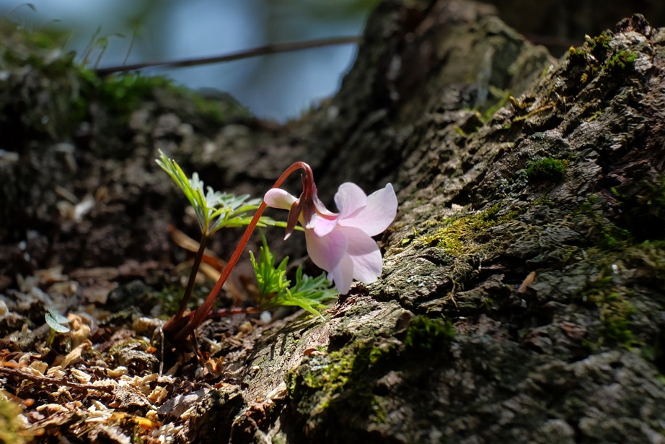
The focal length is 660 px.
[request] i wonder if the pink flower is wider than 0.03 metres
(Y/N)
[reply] N
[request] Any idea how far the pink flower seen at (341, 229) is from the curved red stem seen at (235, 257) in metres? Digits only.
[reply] 0.021
